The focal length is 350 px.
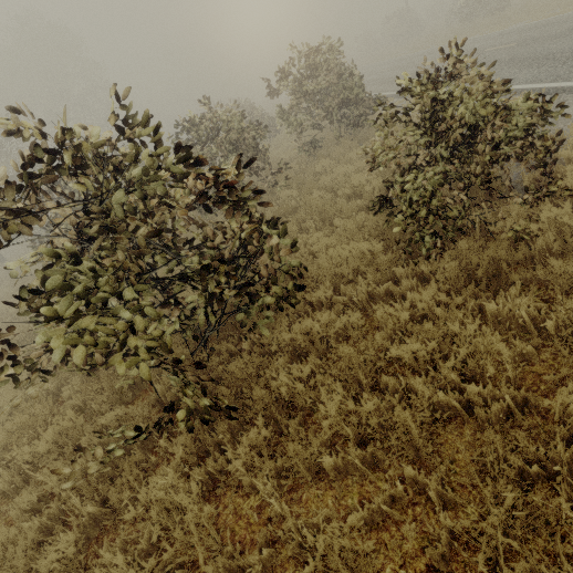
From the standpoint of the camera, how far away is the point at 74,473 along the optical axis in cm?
374

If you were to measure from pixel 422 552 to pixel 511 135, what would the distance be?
4.67 m

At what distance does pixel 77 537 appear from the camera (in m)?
3.98

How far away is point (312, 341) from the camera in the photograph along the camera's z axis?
16.8 feet

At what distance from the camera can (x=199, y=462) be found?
4282 mm

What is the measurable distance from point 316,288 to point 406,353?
85.8 inches

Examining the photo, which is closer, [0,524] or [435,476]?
[435,476]

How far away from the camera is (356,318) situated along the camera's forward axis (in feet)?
15.3

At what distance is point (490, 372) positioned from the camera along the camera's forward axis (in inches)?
122

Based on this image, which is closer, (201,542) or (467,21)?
(201,542)

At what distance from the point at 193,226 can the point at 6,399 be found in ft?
22.9

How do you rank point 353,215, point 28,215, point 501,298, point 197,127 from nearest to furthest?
point 28,215
point 501,298
point 353,215
point 197,127

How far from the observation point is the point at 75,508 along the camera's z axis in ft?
14.5

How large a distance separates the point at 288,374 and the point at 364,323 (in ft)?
4.35

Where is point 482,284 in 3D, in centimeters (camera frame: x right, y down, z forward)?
(228, -3, 412)

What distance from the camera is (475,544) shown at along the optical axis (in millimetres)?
2575

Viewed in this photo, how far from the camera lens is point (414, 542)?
282cm

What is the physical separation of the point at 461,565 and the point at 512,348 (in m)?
1.87

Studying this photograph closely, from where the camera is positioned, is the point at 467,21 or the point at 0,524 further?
the point at 467,21

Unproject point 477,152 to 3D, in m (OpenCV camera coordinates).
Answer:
(2.30, -1.63, 4.17)

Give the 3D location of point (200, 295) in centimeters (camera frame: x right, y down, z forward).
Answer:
(-94, 9, 391)

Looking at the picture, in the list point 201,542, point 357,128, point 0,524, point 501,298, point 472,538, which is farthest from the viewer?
point 357,128
